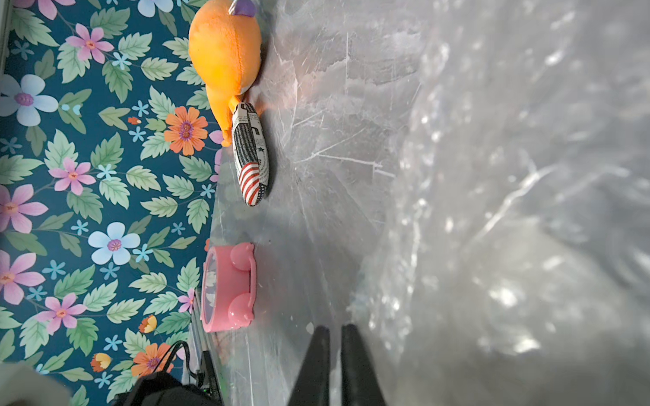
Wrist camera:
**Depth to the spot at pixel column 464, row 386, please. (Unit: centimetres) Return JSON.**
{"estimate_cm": 12.7}

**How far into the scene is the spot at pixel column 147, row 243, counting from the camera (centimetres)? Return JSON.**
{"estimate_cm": 65.8}

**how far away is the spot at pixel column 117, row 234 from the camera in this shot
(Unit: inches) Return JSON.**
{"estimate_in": 24.7}

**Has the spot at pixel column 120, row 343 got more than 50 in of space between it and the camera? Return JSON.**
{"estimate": false}

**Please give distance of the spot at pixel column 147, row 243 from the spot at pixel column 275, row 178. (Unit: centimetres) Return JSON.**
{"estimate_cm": 49.7}

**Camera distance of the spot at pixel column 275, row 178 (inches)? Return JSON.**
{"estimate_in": 12.4}

